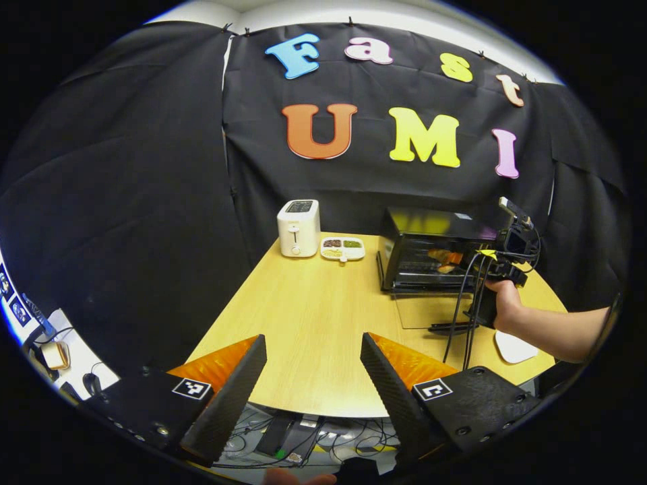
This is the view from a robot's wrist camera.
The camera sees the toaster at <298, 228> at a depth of 620 millimeters.
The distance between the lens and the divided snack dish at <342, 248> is 722 millimeters.
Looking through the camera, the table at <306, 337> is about 397 millimeters away.
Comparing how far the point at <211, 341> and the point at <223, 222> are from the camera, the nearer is the point at <211, 341>.
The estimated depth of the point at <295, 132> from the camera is 755 millimeters.
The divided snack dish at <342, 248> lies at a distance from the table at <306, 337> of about 392 millimeters.
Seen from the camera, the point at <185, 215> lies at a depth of 644 millimeters.
